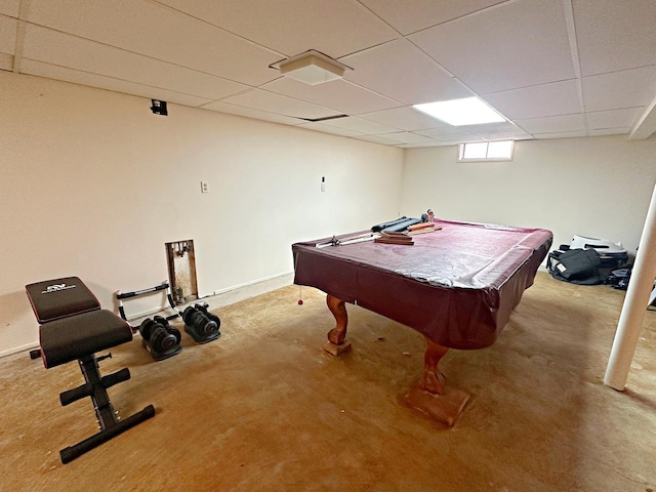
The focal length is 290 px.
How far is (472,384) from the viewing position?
6.63 feet

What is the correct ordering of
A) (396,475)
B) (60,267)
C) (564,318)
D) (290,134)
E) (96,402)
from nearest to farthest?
1. (396,475)
2. (96,402)
3. (60,267)
4. (564,318)
5. (290,134)

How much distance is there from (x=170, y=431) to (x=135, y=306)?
66.3 inches

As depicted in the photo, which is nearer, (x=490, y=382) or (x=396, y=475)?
(x=396, y=475)

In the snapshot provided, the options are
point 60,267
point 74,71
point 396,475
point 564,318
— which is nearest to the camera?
point 396,475

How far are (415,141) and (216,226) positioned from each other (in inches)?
144

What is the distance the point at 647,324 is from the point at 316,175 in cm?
418

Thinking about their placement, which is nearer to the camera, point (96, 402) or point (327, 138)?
point (96, 402)

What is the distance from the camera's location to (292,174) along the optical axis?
4.05 meters

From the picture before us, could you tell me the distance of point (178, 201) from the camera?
303 cm

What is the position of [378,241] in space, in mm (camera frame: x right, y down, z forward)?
(463, -42, 2615)

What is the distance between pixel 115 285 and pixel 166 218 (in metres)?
0.78

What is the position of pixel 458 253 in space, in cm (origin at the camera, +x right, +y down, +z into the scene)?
(105, 6, 231)

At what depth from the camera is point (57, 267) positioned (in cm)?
237

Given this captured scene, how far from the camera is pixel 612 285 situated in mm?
3900

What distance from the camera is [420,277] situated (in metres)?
1.64

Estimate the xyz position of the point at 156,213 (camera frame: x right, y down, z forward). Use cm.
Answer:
(-173, -33, 288)

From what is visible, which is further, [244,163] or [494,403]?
[244,163]

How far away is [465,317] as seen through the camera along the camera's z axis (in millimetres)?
1478

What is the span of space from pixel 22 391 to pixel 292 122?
3458mm

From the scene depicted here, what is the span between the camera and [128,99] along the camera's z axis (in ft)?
8.35

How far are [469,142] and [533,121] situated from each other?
6.37ft

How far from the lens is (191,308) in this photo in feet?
8.75
